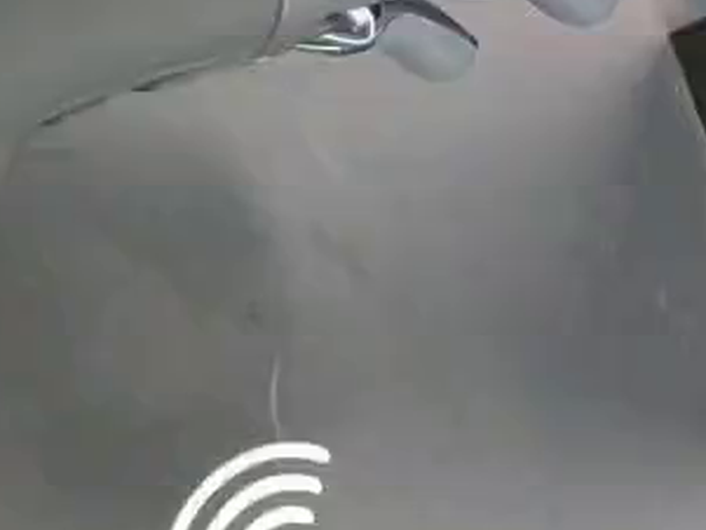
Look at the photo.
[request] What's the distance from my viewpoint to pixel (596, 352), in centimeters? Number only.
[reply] 22.9
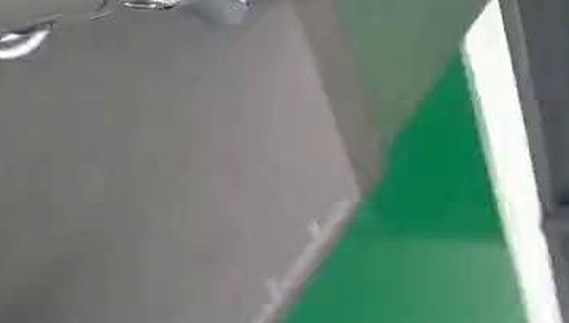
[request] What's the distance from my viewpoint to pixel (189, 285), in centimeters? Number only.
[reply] 29.8
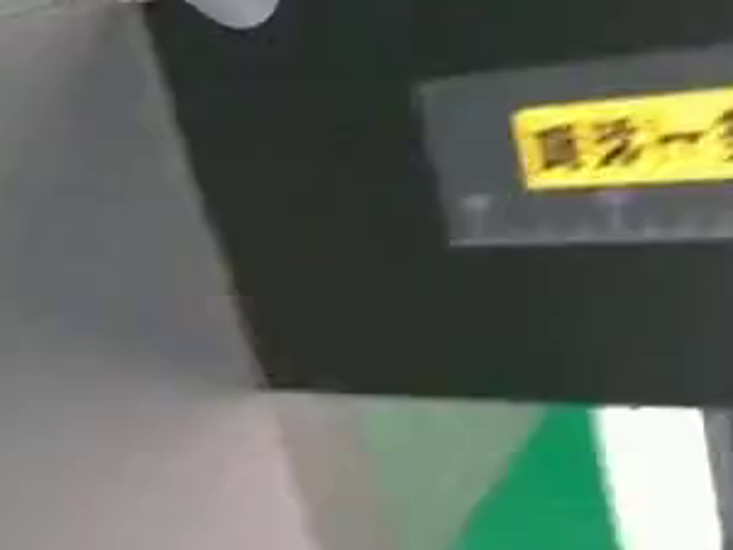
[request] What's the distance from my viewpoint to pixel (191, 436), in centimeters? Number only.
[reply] 31.7
